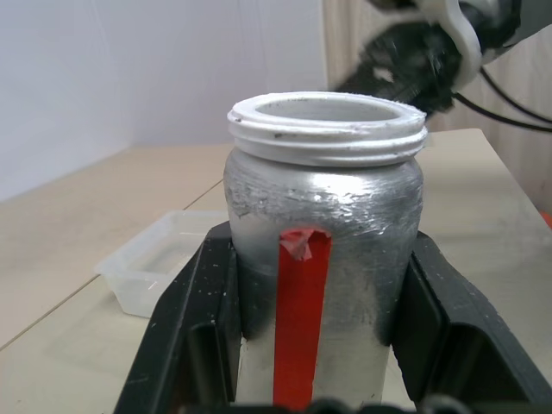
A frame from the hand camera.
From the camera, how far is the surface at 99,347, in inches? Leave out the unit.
9.2

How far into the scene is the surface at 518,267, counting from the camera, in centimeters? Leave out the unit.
25.2

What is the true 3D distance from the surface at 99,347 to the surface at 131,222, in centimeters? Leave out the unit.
22.0

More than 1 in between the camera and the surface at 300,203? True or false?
true

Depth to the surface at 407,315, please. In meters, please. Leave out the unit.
0.072

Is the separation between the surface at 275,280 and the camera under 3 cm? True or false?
false

